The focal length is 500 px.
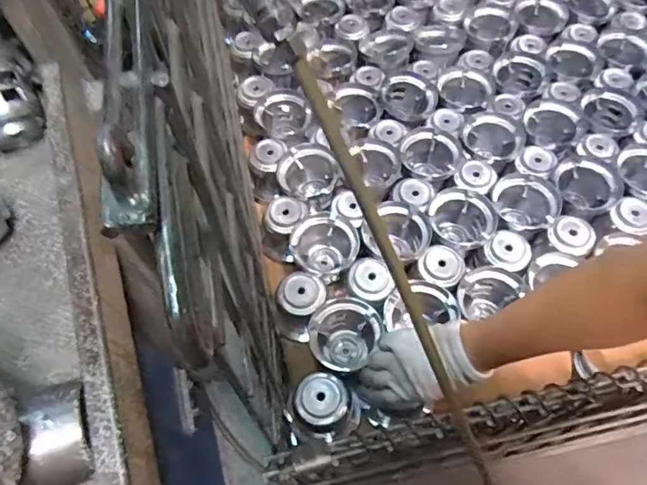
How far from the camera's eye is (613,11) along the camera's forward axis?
0.853m

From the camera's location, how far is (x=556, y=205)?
704mm

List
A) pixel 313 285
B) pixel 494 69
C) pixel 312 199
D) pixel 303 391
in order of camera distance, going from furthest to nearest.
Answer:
pixel 494 69 → pixel 312 199 → pixel 313 285 → pixel 303 391

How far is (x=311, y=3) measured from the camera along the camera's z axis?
2.959 feet

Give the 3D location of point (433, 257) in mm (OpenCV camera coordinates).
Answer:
(147, 20, 658)

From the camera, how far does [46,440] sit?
1.048 feet

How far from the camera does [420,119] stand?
0.784 m

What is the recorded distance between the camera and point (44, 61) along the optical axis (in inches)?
19.27

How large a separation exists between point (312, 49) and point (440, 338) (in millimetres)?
587

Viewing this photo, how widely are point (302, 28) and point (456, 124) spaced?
12.99 inches

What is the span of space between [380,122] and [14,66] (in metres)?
0.475

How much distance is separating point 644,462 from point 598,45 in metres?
0.701

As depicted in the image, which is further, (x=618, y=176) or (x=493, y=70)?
(x=493, y=70)

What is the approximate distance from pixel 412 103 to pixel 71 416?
2.213 ft

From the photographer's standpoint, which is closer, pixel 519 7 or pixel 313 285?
pixel 313 285

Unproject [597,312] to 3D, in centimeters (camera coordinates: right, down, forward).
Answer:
(19.9, 5.1, 36.0)

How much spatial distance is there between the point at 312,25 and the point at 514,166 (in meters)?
0.428

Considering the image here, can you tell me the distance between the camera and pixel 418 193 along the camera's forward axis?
2.333 feet

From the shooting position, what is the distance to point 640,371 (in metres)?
0.486

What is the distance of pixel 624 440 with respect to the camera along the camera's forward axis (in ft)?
2.728

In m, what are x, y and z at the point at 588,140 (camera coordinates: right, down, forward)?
(0.392, -0.151, 0.735)

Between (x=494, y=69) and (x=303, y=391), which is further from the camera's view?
(x=494, y=69)

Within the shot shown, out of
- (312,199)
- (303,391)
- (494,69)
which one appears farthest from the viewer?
(494,69)
